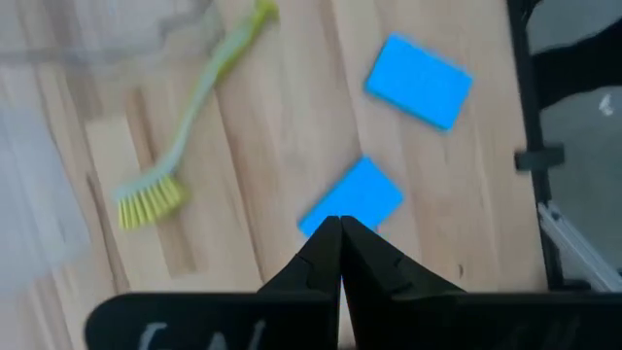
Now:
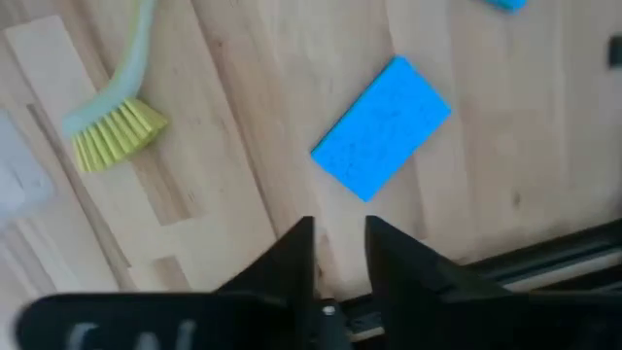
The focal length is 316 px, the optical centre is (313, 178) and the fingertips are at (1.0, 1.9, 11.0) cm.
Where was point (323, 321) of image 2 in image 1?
out of view
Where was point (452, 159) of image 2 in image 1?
[407, 235]
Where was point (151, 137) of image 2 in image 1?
[177, 204]
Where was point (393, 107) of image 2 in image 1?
[360, 193]
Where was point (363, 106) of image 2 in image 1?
[338, 192]
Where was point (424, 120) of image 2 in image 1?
[382, 202]
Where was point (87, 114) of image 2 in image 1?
[133, 184]
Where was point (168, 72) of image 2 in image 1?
[196, 160]
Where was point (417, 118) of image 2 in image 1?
[377, 201]
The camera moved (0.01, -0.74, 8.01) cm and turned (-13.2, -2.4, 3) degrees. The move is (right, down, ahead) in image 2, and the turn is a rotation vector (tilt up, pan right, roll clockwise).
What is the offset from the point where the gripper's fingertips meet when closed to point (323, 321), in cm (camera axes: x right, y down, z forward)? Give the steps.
In image 1: out of view, so can't triangulate
Depth ≈ 28.6 cm
Right of the camera ≈ 0.9 cm
Down from the camera ≈ 13.1 cm
From the fingertips = (right, down, depth) - fingertips = (0.9, 13.1, 28.6) - (1.0, 1.9, 11.0) = (-0.1, 11.2, 17.6) cm
Between the fingers? no
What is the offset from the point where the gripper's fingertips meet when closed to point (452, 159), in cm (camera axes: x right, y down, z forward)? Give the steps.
In image 1: (407, 235)
Lens distortion: small
Corrected for the turn = (407, 235) rotated by (13.2, 2.4, -3) degrees = (421, 157)
Parallax in x = 421 - 452 = -31 px
Pixels from centre = 421 - 313 = 108 px
Depth = (focal length * move right - pixels from centre * move ahead) / parallax = (316 * 0.01 - 108 * 8.01) / (-31) = (3.16 - 865.08) / (-31) = -861.92 / (-31) = 27.8 cm
Right of the camera = (x - centre x) * depth / focal length = (452 - 313) * 27.8 / 316 = 12.2 cm
Down from the camera = (y - centre y) * depth / focal length = (159 - 178) * 27.8 / 316 = -1.7 cm
From the fingertips = (right, down, depth) - fingertips = (12.2, -1.7, 27.8) - (1.0, 1.9, 11.0) = (11.2, -3.6, 16.8) cm
Between the fingers? no
